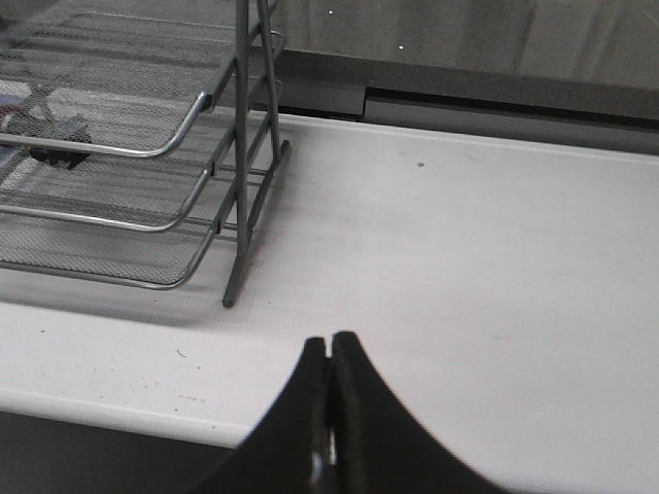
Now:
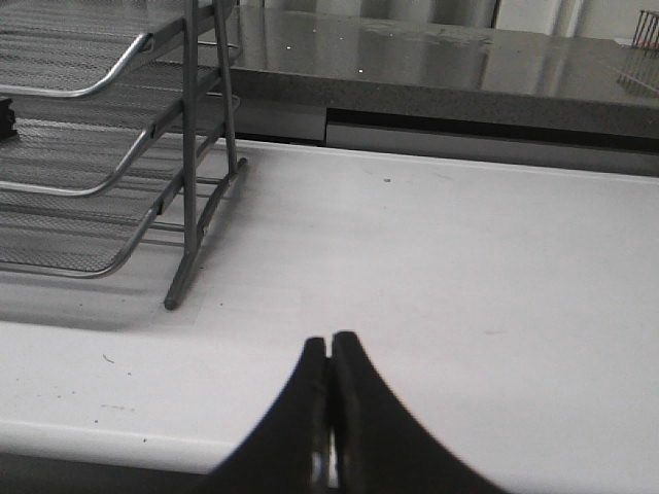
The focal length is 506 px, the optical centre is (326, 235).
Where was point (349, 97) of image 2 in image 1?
[388, 78]
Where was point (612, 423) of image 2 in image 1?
[591, 428]
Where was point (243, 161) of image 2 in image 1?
[286, 143]
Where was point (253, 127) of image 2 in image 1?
[295, 102]
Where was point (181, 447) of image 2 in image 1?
[242, 433]
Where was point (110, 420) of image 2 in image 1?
[187, 409]
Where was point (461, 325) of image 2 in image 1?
[474, 329]
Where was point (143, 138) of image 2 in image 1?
[204, 178]
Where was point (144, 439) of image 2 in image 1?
[213, 426]
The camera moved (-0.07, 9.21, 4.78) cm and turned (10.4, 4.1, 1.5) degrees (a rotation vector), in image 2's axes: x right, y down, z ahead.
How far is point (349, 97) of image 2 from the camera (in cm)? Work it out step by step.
Match in image 1: (388, 78)
Lens distortion: small
Without the rotation = (388, 78) rotated by (-10.4, -4.1, -1.5) degrees = (347, 174)
Shift in y = 174 − 97 = 77 px
Pixels from centre = 174 − 235 = -61 px
Depth = (focal length × move down − pixels from centre × move ahead) / shift = (506 × 9.21 − (-61) × 4.78) / 77 = (4660.26 − (-291.58)) / 77 = 4951.84 / 77 = 64.3 cm
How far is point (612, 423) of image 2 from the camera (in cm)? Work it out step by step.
Match in image 1: (591, 428)
Lens distortion: small
Without the rotation = (591, 428) rotated by (-10.4, -4.1, -1.5) degrees = (574, 526)
Shift in y = 526 − 423 = 103 px
Pixels from centre = 526 − 235 = 291 px
Depth = (focal length × move down − pixels from centre × move ahead) / shift = (506 × 9.21 − 291 × 4.78) / 103 = (4660.26 − 1390.98) / 103 = 3269.28 / 103 = 31.7 cm
